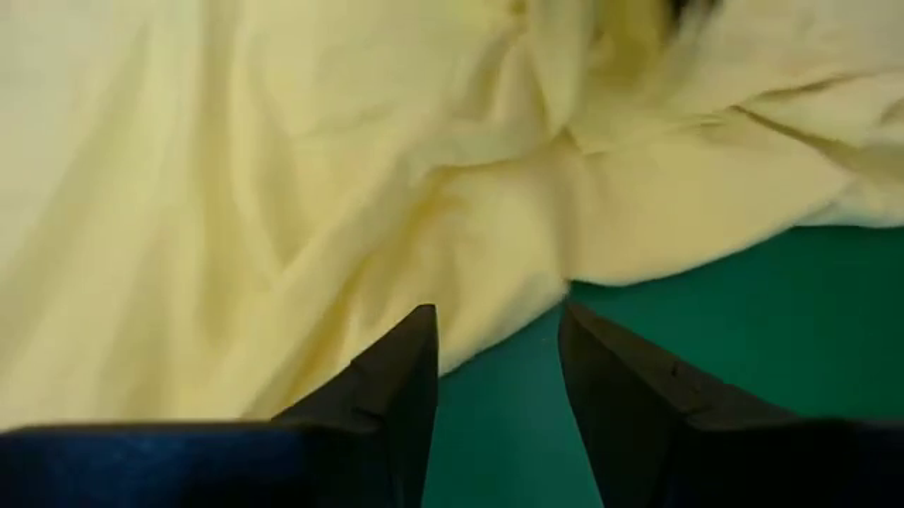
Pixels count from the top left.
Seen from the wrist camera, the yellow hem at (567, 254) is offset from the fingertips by 4.0 cm to the right.
